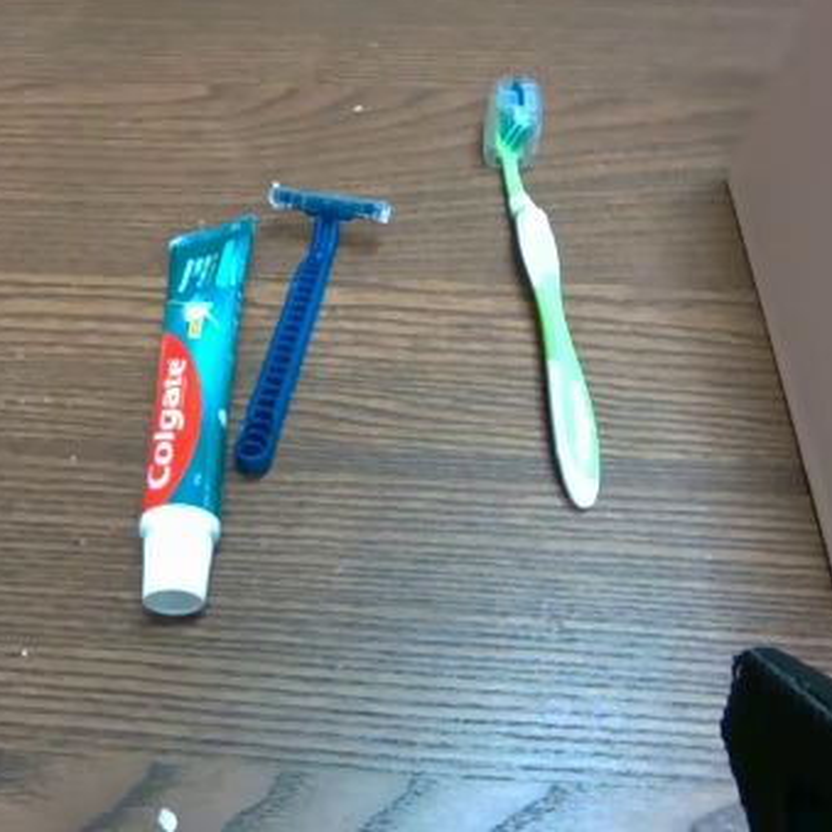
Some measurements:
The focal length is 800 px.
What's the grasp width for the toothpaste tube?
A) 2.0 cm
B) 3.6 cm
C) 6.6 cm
A)
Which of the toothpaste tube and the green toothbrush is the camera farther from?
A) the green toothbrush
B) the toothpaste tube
A)
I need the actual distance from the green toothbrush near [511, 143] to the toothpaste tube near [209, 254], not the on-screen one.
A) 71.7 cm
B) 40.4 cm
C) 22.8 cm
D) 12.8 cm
D)
